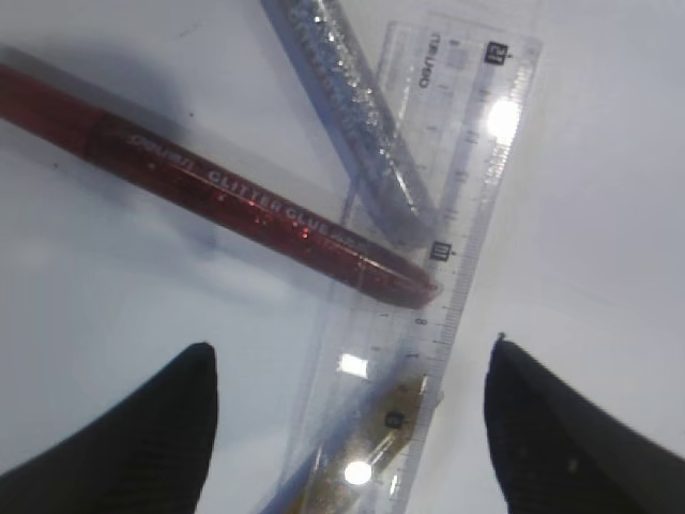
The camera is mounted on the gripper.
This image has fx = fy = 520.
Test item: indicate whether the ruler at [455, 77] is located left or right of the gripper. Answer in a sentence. The ruler at [455, 77] lies to the gripper's right.
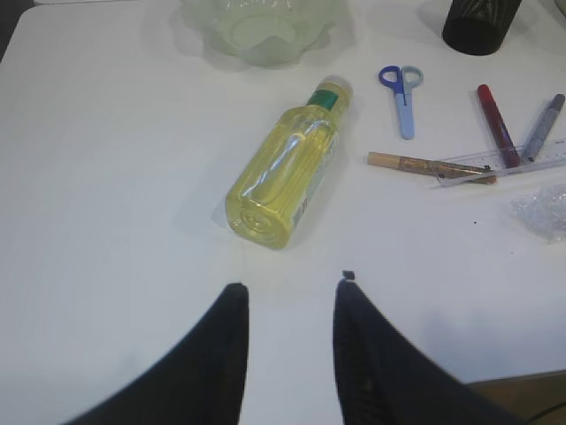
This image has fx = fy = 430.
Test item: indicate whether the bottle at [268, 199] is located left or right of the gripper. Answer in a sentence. The bottle at [268, 199] lies to the gripper's left.
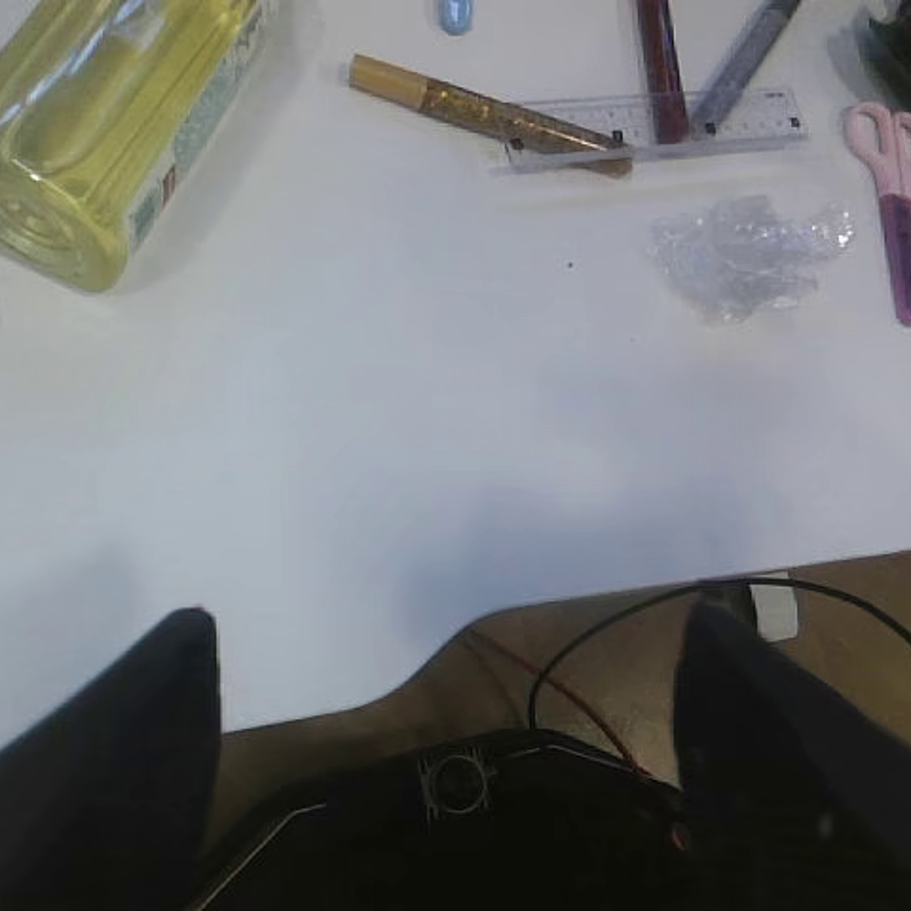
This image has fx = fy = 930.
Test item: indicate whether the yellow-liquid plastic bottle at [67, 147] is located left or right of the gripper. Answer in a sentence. The yellow-liquid plastic bottle at [67, 147] lies to the gripper's left.
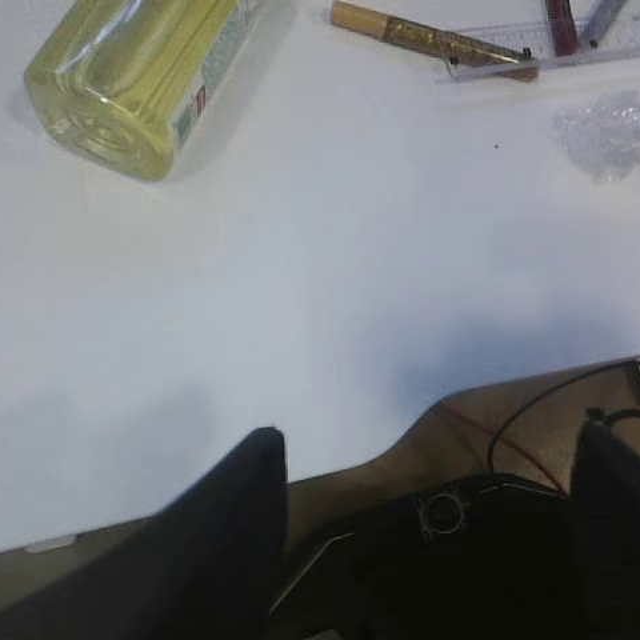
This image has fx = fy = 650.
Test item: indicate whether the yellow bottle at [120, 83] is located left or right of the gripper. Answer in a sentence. The yellow bottle at [120, 83] lies to the gripper's left.
